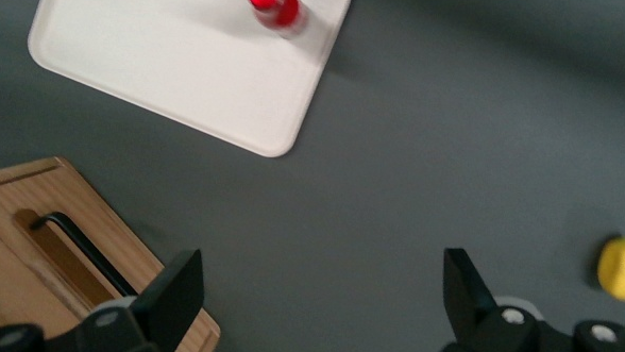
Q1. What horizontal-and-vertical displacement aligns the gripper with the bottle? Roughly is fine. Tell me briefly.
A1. The offset is 57 mm to the left and 129 mm up.

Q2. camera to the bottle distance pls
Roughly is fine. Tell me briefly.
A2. Depth: 383 mm.

